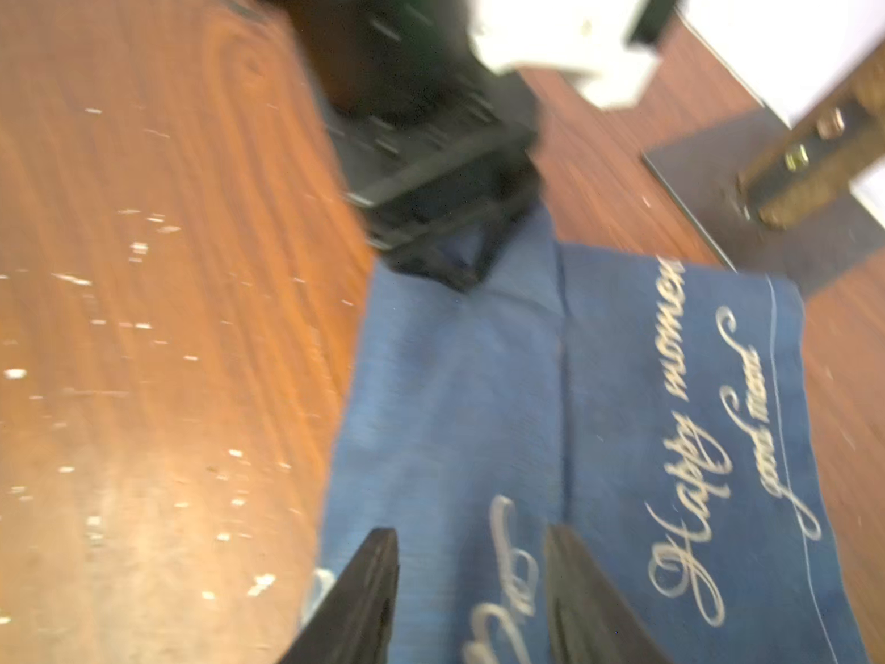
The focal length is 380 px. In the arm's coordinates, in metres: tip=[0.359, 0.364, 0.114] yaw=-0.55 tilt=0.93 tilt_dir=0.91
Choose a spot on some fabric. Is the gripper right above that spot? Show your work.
Fabric: pixel (591, 395)
Spot straight below the gripper: (418, 540)
Offset right in the image ≈ 0.090 m
Offset up in the image ≈ 0.066 m
Image right, in the arm's axes = (cos(yaw), sin(yaw)) = (cos(-0.55), sin(-0.55)) = (0.853, -0.523)
Image up, in the arm's axes = (-sin(yaw), cos(yaw)) = (0.523, 0.853)
Move = offset right × image right + offset up × image up = 0.090 × (0.853, -0.523) + 0.066 × (0.523, 0.853) = (0.111, 0.009) m
Goal = tip + move = (0.359, 0.364) + (0.111, 0.009) = (0.470, 0.373) m
Distance to move = √(0.111² + 0.009²) = 0.111 m
Lined up (within 0.02 m)? 0.111 ≥ 0.02, so no
